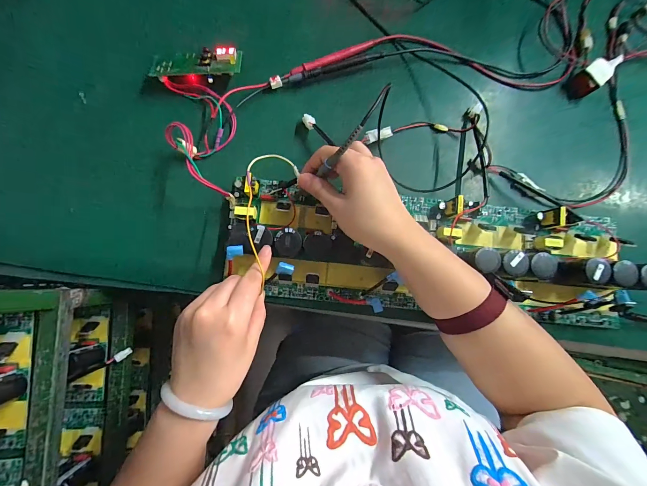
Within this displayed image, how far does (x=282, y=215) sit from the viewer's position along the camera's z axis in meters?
0.362

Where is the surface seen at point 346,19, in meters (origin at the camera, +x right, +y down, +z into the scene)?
(0.031, -0.298, 0.395)

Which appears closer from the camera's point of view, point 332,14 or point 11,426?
point 11,426

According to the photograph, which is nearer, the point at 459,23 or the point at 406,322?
the point at 406,322

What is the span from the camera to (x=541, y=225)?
35.4 centimetres

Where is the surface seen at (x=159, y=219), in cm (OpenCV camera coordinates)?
(-20.1, -2.9, 36.2)

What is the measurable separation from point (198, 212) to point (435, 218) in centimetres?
29.2

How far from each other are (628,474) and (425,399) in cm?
13.3

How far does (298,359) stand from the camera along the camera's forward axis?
512 mm

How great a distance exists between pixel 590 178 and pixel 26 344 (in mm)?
676

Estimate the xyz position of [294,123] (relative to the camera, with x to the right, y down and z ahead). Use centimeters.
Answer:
(-3.7, -15.4, 38.2)

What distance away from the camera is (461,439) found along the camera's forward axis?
0.232 metres

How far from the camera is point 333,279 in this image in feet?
1.187

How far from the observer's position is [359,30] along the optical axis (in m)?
0.395

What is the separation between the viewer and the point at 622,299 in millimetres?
323

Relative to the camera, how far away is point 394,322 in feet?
1.222

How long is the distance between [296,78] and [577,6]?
0.393 m

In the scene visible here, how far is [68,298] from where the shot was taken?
32.1cm

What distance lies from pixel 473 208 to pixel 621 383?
752mm

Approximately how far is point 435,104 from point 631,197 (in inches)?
10.44

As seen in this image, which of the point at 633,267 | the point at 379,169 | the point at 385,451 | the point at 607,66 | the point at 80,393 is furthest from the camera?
the point at 80,393

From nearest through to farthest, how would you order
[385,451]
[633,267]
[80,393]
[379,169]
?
[385,451] < [379,169] < [633,267] < [80,393]

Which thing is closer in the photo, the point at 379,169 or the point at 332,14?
the point at 379,169
